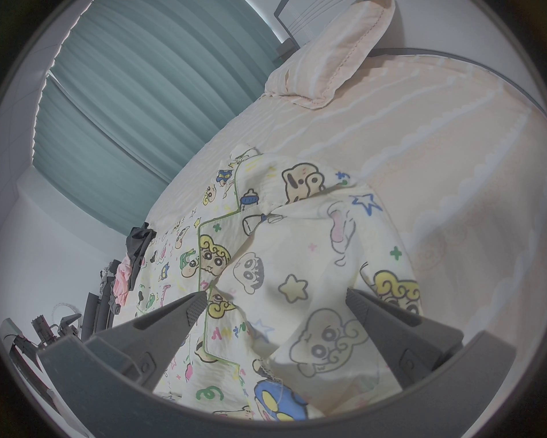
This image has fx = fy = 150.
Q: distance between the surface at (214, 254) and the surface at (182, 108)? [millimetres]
1524 millimeters

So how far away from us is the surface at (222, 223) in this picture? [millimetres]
148 millimeters

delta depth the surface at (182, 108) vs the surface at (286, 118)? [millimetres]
693 millimeters

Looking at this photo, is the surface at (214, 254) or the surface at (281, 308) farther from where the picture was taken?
The surface at (214, 254)

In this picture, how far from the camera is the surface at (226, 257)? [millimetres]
153 millimeters

